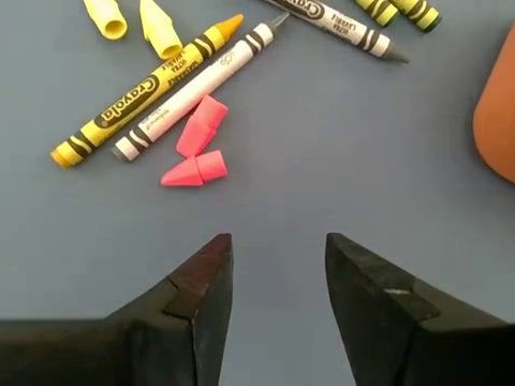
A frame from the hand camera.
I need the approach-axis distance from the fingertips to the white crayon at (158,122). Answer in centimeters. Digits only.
3.9
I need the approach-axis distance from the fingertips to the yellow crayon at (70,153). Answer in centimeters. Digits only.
2.8
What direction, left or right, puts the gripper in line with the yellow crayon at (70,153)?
left
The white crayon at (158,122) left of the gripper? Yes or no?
Yes.
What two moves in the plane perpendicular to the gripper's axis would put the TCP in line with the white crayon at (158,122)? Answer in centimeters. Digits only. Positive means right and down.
-4.6, -3.4
